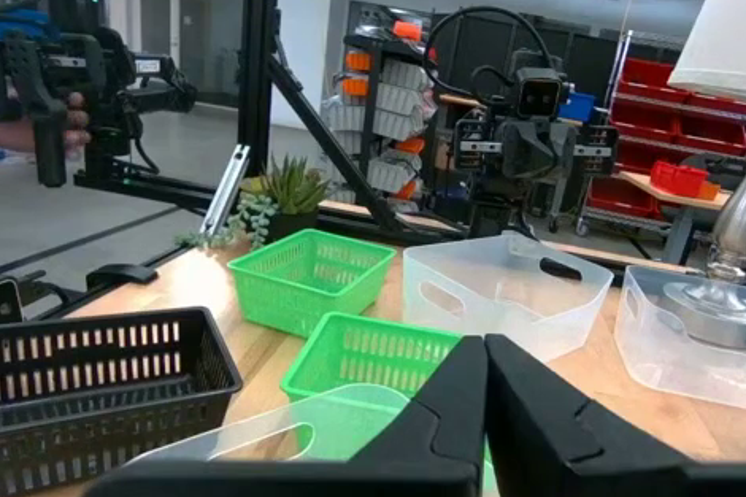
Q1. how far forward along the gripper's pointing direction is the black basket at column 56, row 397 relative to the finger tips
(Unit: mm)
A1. 187 mm.

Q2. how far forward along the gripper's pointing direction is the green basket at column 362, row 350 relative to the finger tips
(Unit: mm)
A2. 255 mm.

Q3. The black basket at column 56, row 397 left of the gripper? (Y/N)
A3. Y.

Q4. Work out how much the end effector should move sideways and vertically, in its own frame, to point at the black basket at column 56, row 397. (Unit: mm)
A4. 256 mm to the left, 142 mm down.

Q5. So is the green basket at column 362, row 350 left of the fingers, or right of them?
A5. Left.

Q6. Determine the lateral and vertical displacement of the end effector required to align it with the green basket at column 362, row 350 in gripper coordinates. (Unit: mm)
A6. 64 mm to the left, 144 mm down.

